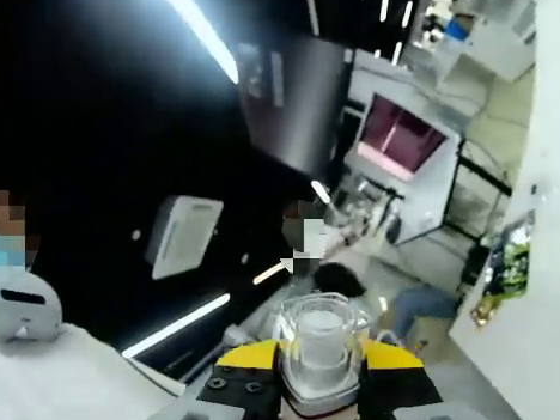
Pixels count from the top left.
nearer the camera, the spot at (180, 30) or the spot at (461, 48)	spot at (180, 30)
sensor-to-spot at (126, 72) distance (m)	1.41
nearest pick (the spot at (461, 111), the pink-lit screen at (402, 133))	pink-lit screen at (402, 133)
